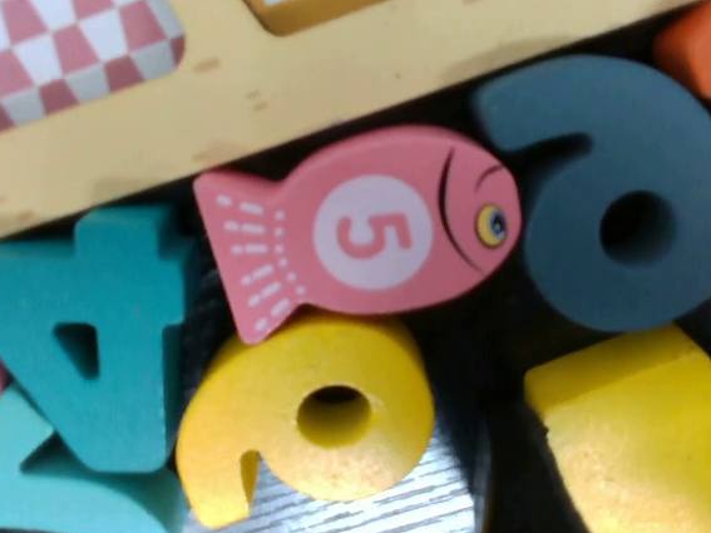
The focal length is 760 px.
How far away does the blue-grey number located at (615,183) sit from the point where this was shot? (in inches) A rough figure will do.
4 inches

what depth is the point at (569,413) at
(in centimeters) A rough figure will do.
11 centimeters

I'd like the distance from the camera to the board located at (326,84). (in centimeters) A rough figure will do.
10 centimeters

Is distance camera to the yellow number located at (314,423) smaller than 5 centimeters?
No

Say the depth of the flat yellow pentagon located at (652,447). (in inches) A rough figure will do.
4 inches

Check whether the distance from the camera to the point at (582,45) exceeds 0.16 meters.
No

